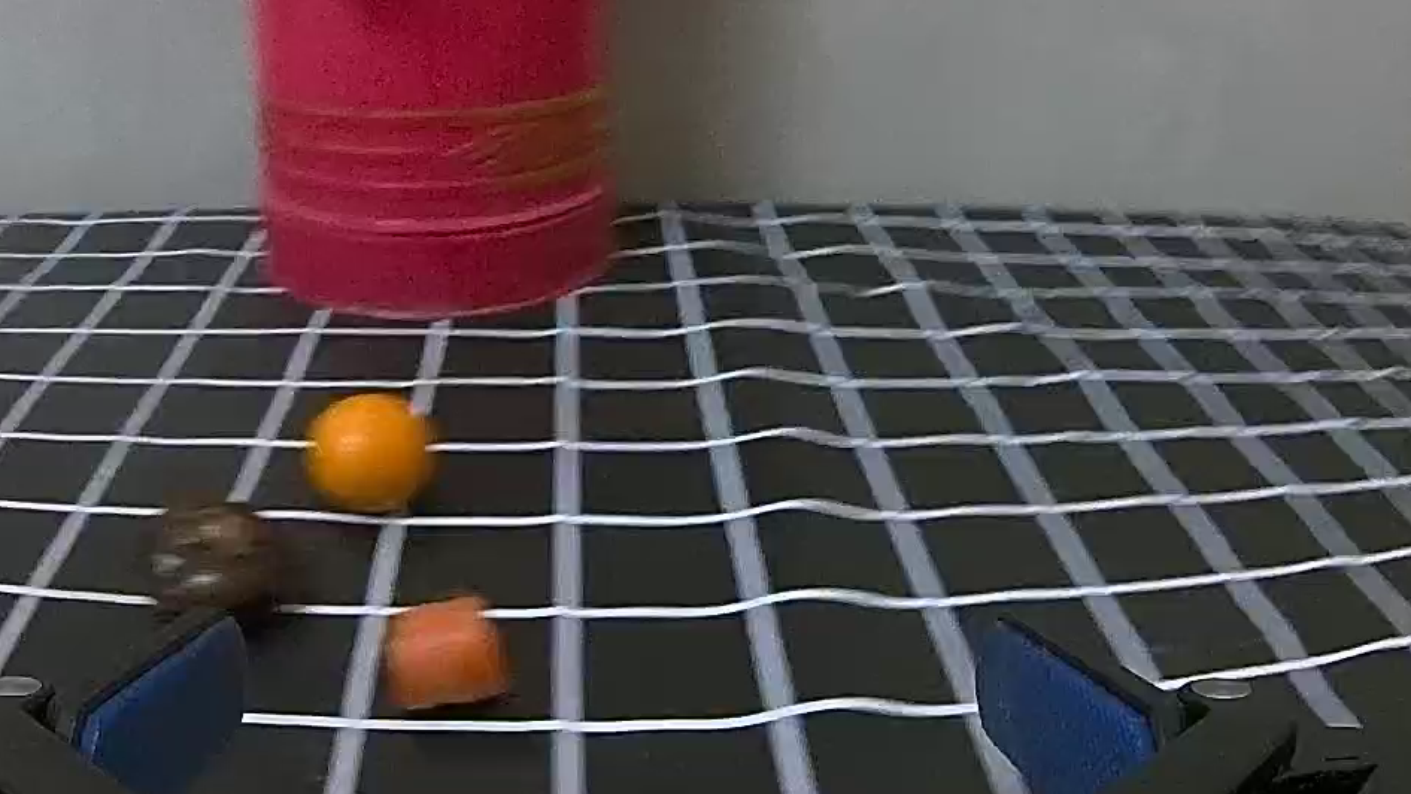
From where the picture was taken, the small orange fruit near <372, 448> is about 0.288 m away.
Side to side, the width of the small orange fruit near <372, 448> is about 0.034 m.
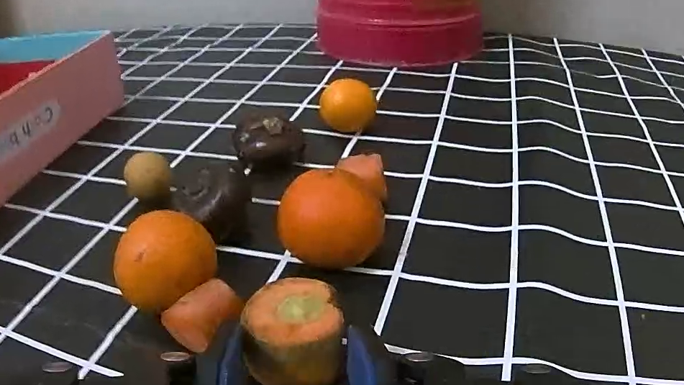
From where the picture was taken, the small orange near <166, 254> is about 0.180 m away.
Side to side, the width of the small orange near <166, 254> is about 0.038 m.
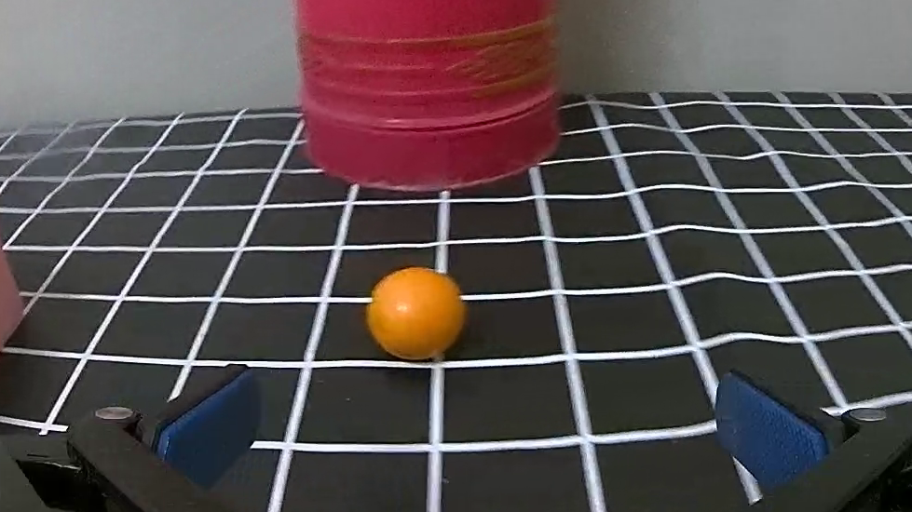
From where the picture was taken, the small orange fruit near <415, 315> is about 0.229 m away.
